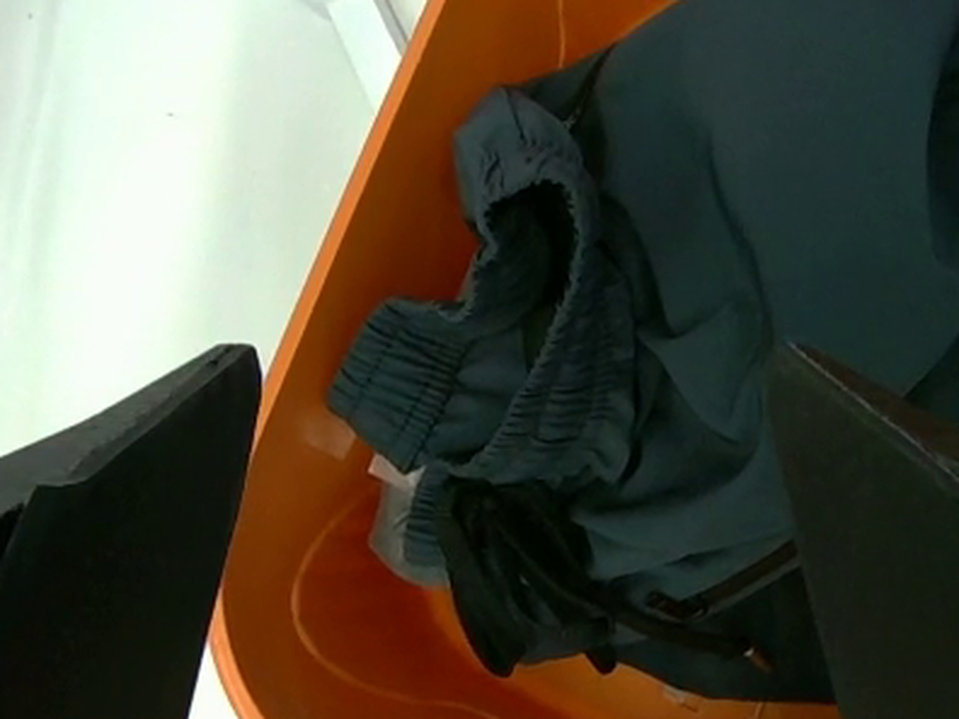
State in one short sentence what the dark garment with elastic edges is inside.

The dark garment is inside an orange bin.

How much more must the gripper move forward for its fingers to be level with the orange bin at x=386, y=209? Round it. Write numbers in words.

sixteen centimetres

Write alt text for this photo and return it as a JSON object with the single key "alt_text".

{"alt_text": "A robot gripper's view of dark blue-grey clothing with gathered elastic edges lying in an orange container."}

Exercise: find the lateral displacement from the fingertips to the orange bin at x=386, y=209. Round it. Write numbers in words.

five centimetres left

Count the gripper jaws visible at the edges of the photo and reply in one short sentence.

There are two gripper jaws visible.

